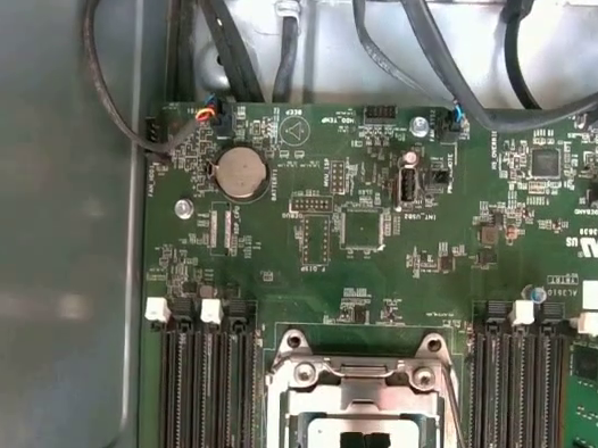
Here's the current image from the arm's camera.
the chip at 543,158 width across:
12 millimetres
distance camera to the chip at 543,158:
182 millimetres
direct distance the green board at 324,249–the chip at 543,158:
96 millimetres
